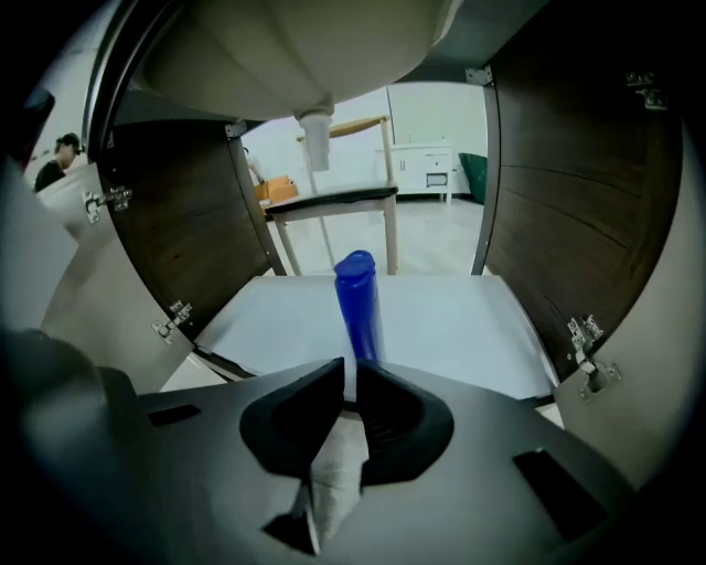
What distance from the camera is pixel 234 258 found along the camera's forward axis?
0.44m

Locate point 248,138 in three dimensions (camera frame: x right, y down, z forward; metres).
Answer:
(-2.035, -2.759, 2.324)

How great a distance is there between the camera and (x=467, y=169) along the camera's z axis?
166.0cm

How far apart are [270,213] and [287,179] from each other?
2.85 m

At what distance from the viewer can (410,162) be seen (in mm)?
1776

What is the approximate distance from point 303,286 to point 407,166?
2.18 m

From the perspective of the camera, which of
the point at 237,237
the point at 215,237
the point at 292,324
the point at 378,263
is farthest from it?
the point at 378,263

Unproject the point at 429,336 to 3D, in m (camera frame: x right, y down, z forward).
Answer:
(0.125, 0.092, 0.250)

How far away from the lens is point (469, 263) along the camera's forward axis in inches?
31.79

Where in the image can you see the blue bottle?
(359,305)

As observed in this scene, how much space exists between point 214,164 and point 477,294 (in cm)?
73.8

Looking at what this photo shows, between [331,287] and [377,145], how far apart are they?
108.93 inches

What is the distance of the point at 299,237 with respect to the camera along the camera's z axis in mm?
1599

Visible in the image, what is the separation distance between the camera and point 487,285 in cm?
31.5

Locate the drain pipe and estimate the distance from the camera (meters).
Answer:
(316, 142), 0.222 meters

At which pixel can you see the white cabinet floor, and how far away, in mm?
[473,321], 252 mm

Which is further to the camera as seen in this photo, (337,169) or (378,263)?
(337,169)

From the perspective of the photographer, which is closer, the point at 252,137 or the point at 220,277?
the point at 220,277

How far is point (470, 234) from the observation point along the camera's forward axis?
108.8cm

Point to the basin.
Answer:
(297, 55)

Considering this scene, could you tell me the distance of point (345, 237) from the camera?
136.2 cm
